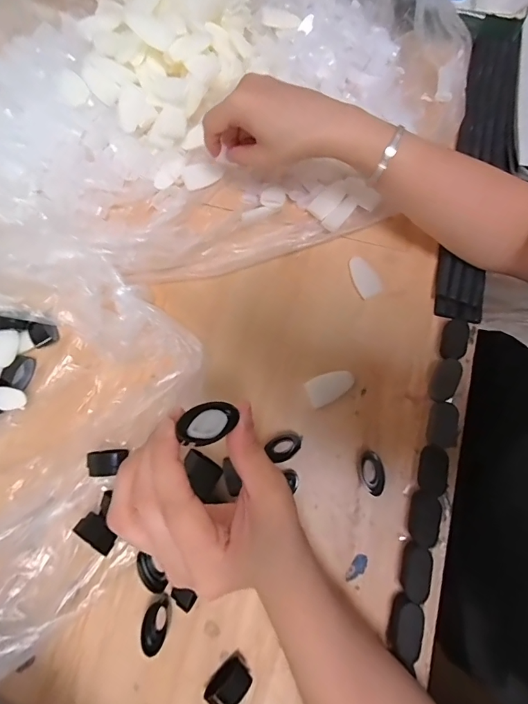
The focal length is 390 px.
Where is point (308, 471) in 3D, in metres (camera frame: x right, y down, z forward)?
(0.039, 0.098, 0.363)

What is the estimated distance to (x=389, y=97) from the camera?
1.265ft

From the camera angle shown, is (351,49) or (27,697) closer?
(27,697)

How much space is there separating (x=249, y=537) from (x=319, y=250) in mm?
256

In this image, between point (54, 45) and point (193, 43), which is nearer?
point (193, 43)

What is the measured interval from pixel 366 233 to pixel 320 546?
0.931ft

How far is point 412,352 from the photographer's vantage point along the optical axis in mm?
368

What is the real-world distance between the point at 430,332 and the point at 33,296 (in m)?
0.37

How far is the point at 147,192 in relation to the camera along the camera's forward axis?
0.41 metres

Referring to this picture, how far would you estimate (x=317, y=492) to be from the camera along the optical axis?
361 mm

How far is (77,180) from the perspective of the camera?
0.39 meters

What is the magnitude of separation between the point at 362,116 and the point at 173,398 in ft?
0.94

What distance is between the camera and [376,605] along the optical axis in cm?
34.8

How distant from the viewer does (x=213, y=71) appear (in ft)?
1.16

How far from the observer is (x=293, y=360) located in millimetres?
372

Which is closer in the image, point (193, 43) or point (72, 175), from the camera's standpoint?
point (193, 43)

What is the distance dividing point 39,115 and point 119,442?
33.4cm

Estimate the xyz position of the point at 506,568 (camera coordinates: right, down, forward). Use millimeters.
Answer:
(216, 186, 383)

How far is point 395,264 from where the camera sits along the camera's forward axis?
380 mm

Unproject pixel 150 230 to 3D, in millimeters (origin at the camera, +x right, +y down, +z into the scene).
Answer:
(-111, -121, 373)

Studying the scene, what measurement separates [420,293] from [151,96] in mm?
335
